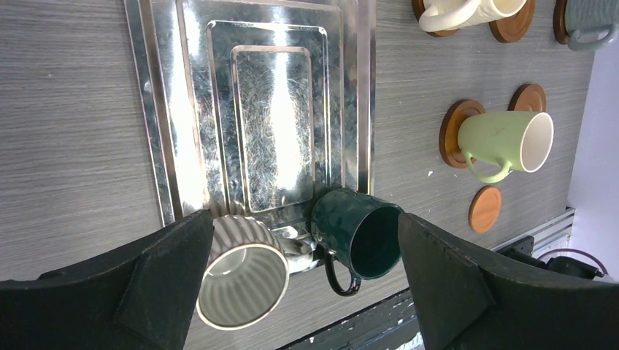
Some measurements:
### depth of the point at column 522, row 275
7.0 centimetres

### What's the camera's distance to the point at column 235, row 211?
34.3 centimetres

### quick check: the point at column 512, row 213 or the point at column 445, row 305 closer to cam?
the point at column 445, row 305

